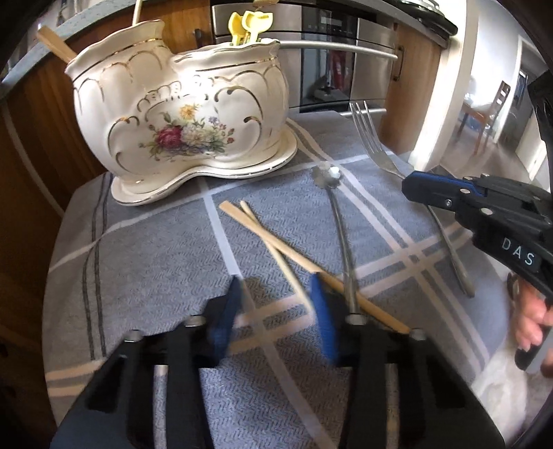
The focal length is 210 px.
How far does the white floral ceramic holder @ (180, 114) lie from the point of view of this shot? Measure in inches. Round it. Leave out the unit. 5
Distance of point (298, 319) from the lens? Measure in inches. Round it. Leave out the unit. 5
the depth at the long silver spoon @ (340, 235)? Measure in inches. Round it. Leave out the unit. 6
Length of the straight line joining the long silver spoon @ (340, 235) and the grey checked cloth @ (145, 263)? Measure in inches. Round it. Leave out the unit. 6
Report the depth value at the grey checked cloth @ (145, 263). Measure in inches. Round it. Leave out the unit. 5
